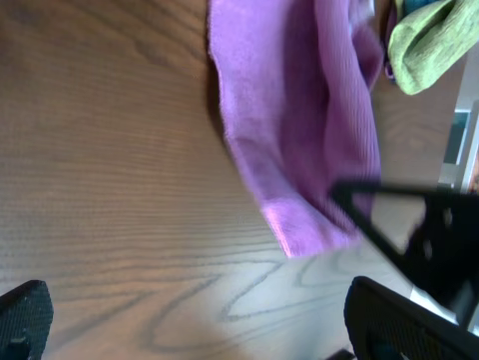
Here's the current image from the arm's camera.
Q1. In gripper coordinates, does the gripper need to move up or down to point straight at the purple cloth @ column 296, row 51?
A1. up

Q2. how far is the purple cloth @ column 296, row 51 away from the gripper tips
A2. 0.296 m

